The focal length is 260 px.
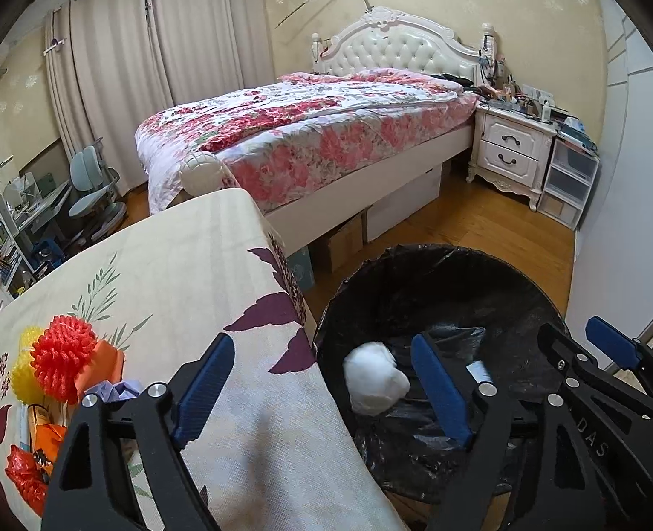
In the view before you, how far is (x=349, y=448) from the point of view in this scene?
4.26 inches

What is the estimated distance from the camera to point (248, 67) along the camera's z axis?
7.527ft

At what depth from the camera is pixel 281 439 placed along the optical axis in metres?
0.111

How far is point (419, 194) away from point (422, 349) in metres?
1.324

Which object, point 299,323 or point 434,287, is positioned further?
point 434,287

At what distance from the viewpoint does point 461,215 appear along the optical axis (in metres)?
1.303

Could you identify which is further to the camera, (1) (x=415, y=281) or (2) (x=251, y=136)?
(2) (x=251, y=136)

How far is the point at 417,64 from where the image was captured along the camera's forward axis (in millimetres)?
1569

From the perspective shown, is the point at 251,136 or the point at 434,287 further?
the point at 251,136

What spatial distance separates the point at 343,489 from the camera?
0.091 metres

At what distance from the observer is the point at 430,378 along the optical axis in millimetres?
91

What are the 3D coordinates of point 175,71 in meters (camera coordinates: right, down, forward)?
(-1.522, -1.969, 1.791)

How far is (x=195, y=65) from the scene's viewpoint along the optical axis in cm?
189.3

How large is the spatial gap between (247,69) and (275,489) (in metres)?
3.336

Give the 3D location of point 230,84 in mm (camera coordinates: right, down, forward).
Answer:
(-1057, -2019, 2281)

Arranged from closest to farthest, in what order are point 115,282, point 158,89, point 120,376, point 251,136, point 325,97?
point 120,376 → point 115,282 → point 251,136 → point 325,97 → point 158,89

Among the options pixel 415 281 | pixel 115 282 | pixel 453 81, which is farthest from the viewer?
pixel 453 81

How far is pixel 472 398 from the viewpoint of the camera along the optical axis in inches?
2.60

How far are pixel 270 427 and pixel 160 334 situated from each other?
10.6cm

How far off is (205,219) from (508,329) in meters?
0.373

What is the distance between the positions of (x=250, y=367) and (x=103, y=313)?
0.165 metres

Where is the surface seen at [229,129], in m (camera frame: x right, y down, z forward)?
(-0.235, -0.335, 0.553)

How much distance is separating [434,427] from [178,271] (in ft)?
0.951
